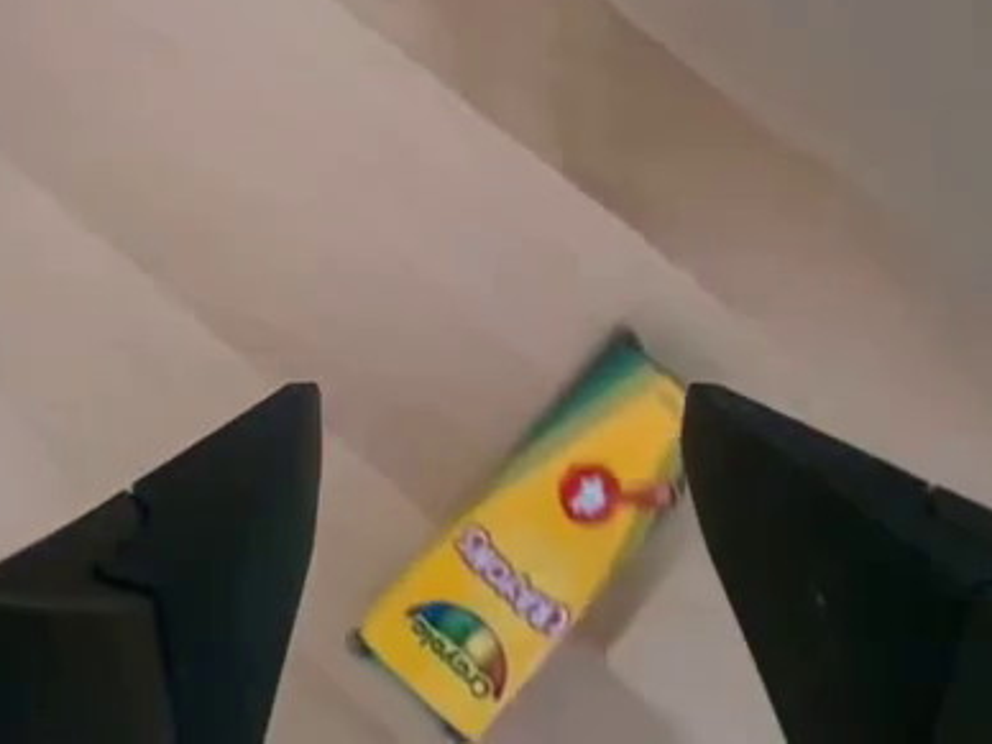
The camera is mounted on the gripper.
<question>Give me the side offset to the yellow crayon box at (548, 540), measured from the fingertips. In cm, please. Just the number. Positive means right.</question>
<answer>1.6</answer>
<question>In gripper-forward terms, how far away is the yellow crayon box from the tips? In cm, please. Just the number.</question>
<answer>6.8</answer>
<question>Does pointing the jaws straight at the yellow crayon box require an upward or a downward shift in the gripper camera image?</question>
<answer>down</answer>
